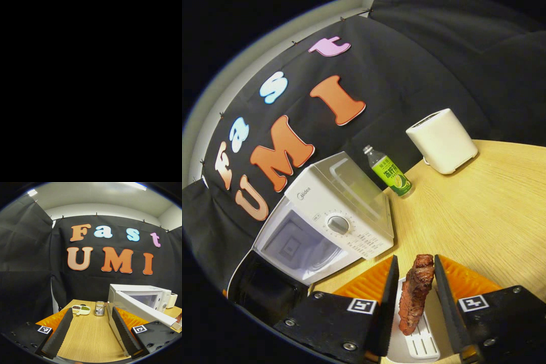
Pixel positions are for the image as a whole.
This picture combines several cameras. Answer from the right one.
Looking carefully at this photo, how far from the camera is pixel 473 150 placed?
331mm

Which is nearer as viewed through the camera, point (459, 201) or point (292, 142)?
point (459, 201)

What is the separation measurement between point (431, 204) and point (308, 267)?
42.3cm

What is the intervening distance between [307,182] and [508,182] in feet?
1.179

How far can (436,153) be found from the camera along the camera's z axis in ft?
1.169

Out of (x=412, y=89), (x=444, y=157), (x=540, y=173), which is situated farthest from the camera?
(x=412, y=89)

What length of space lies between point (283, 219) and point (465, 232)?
14.06 inches

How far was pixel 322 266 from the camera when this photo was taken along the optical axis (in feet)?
1.350

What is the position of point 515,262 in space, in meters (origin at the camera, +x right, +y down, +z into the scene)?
(0.164, 0.110, 0.101)

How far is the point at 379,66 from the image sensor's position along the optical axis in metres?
0.586

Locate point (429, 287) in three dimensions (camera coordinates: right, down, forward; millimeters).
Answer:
(47, 101, 100)

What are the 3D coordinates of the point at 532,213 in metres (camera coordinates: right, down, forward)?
(0.222, 0.050, 0.125)

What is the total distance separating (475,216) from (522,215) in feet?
0.287

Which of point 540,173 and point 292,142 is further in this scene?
point 292,142

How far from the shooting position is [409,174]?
662mm

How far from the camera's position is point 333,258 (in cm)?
40.7

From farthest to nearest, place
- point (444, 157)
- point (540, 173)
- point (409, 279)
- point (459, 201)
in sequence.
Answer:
1. point (444, 157)
2. point (459, 201)
3. point (540, 173)
4. point (409, 279)

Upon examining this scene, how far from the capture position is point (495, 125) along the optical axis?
0.559 metres

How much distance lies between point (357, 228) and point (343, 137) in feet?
1.760

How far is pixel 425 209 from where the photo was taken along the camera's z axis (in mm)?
358

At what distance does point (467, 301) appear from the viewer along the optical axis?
4.8cm

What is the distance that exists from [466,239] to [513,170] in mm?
191

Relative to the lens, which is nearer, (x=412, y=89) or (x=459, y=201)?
(x=459, y=201)
